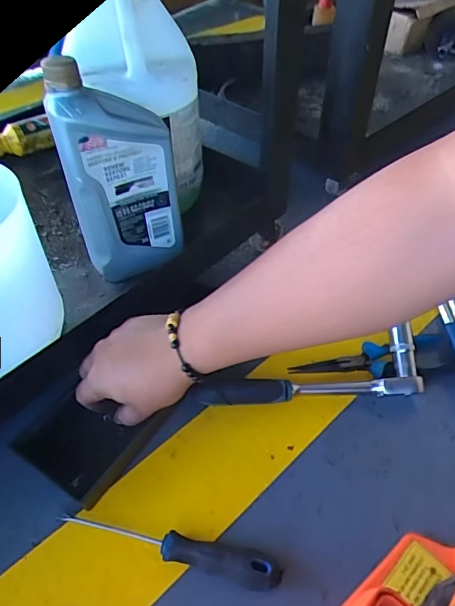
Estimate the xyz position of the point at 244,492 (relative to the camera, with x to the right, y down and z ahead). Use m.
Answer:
(0.016, 0.178, 0.444)

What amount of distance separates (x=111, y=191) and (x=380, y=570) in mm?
417

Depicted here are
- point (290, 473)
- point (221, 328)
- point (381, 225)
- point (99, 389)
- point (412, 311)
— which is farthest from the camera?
point (290, 473)

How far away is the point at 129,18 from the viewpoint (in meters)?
0.475

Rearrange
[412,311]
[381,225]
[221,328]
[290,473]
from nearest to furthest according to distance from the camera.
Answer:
1. [381,225]
2. [412,311]
3. [221,328]
4. [290,473]

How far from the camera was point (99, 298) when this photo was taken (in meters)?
0.525

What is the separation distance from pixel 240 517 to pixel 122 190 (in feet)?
1.091

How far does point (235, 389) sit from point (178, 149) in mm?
286

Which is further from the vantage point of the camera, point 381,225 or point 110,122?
point 110,122

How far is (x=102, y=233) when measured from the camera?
500 millimetres

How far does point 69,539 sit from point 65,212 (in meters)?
0.414

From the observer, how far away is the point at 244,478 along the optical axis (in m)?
0.452

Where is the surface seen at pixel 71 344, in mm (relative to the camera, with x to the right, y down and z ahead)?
(-142, 38, 432)

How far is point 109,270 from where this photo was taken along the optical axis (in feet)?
1.723

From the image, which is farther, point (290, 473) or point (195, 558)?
point (290, 473)

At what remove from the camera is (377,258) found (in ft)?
0.922

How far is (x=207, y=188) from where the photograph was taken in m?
0.652

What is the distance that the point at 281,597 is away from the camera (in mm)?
381

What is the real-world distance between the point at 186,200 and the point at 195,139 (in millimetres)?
74

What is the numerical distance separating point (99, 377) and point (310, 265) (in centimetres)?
21.3

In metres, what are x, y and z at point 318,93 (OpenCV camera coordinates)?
(0.177, -0.407, 0.917)

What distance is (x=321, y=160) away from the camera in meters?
0.717

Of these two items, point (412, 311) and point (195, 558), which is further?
point (195, 558)
